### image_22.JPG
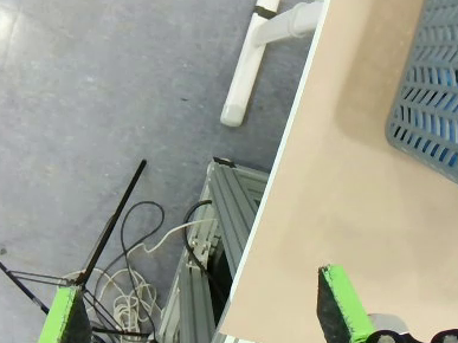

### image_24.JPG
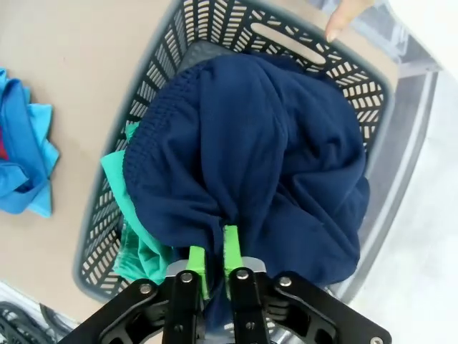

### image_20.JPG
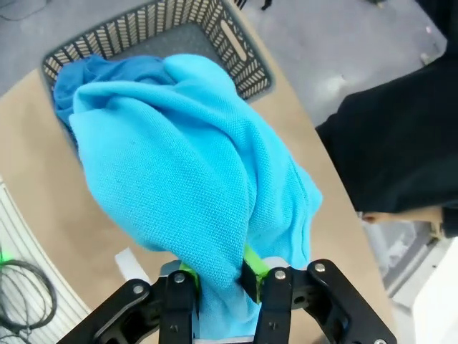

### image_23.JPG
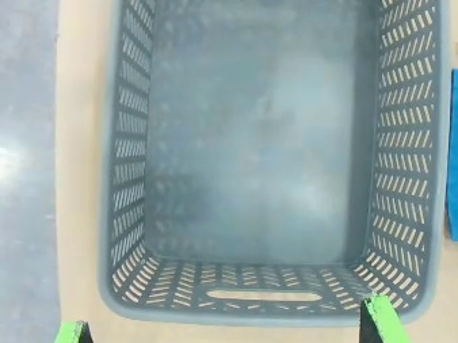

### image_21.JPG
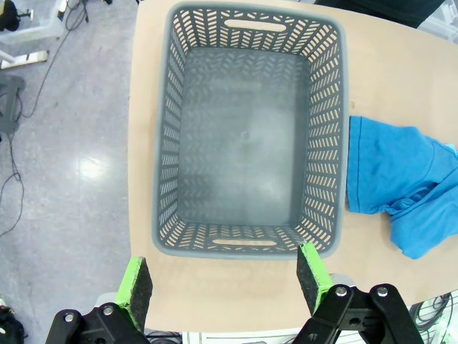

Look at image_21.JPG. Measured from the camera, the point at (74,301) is 51.3 inches away.
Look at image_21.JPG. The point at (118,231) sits 50.9 inches from the camera.
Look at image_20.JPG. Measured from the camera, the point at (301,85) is 59.0 inches away.
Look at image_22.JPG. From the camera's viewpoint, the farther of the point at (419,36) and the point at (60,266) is the point at (60,266).
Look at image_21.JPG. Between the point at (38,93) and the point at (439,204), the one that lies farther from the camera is the point at (38,93).
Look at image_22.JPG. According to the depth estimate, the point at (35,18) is 42.1 inches from the camera.
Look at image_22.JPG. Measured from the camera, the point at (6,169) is 45.9 inches away.
